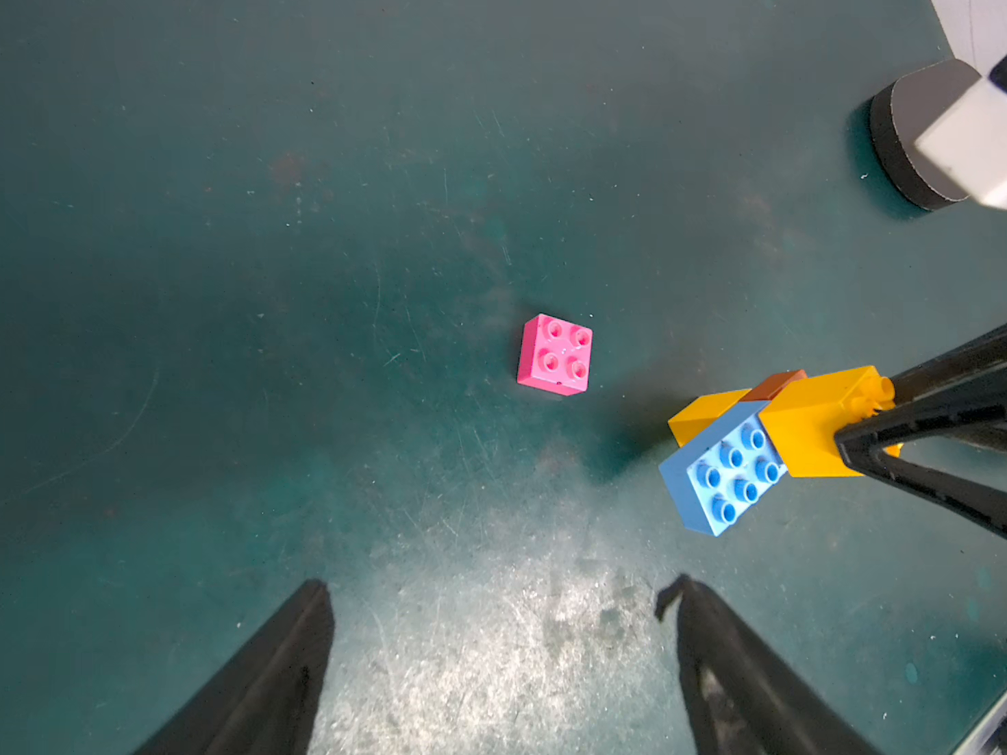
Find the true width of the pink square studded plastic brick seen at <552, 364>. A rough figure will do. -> ~0.03 m.
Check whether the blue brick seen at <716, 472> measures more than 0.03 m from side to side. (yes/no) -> Yes.
